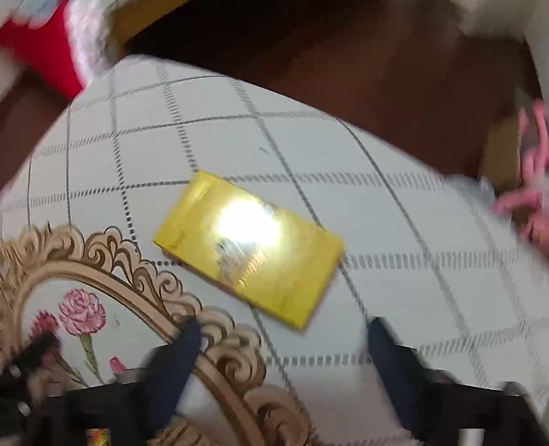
- Point to a flat yellow box, then give the depth in centimeters.
- x=250, y=249, 15.2 centimeters
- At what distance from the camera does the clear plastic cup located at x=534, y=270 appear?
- No clear plastic cup in view.
- The surface at x=385, y=50 is how far from the camera?
- Approximately 81.0 centimeters.
